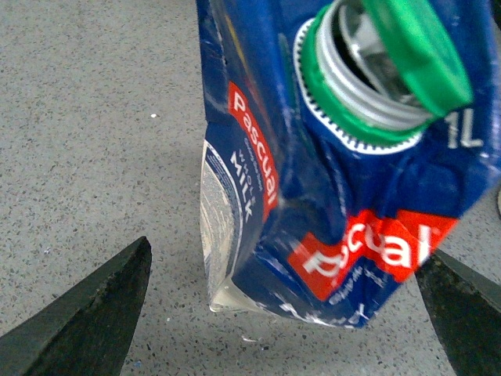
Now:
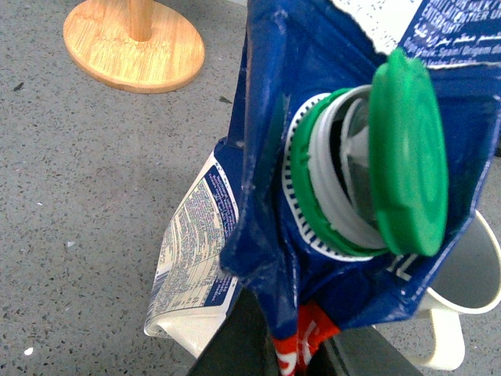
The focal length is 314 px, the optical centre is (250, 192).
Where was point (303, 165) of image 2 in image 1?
moved
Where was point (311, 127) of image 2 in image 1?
moved
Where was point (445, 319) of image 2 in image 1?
out of view
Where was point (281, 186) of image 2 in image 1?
moved
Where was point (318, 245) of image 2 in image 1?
moved
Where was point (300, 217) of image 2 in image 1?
moved
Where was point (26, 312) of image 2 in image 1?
hidden
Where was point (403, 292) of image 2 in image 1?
on the gripper
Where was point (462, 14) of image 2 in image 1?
out of view
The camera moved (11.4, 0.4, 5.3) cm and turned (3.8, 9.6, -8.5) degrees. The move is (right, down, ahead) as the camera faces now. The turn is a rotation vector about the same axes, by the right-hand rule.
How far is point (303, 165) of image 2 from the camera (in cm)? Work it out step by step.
Same point in image 1: it moved, so can't triangulate
Estimated depth ≈ 6.3 cm
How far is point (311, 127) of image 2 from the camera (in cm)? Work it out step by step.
Same point in image 1: it moved, so can't triangulate
Estimated depth ≈ 6.4 cm
